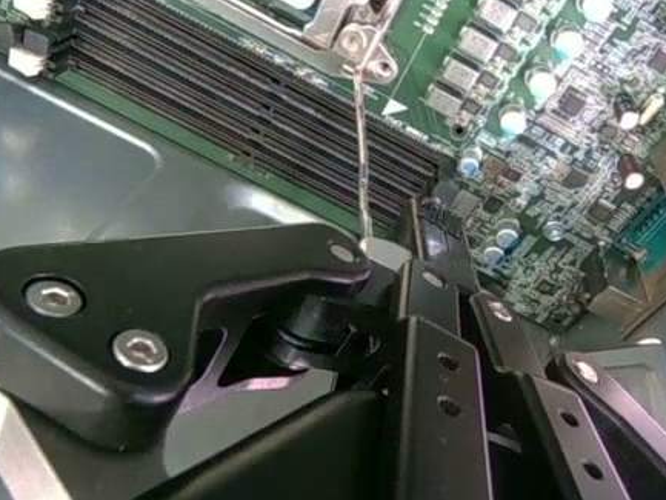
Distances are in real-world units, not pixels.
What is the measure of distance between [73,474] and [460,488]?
0.143 ft

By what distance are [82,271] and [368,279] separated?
0.175 ft

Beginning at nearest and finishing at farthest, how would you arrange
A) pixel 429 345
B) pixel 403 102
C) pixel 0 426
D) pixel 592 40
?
pixel 0 426 → pixel 429 345 → pixel 592 40 → pixel 403 102

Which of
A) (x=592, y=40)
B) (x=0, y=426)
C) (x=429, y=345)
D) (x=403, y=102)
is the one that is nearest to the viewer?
(x=0, y=426)

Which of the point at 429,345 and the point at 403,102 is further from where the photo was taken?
the point at 403,102

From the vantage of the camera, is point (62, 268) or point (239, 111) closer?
point (62, 268)

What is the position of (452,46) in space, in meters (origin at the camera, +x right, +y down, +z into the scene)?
(0.038, -0.064, 0.191)

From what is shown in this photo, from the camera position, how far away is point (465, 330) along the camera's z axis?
0.123 metres

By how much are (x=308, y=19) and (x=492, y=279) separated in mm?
118

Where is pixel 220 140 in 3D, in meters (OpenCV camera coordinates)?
(-0.041, -0.040, 0.227)

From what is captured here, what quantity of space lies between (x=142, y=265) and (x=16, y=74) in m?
0.174

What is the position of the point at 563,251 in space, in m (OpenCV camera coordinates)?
(0.087, 0.001, 0.223)

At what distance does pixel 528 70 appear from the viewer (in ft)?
0.622

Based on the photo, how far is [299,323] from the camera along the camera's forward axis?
0.366ft

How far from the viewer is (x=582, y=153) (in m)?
0.201

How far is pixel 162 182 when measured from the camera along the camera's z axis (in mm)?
220

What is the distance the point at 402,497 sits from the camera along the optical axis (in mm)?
64

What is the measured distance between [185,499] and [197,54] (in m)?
0.176

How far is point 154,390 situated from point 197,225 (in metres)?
0.148

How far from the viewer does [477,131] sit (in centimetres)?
20.5

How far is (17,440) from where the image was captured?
0.072 meters

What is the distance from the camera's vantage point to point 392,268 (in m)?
0.129
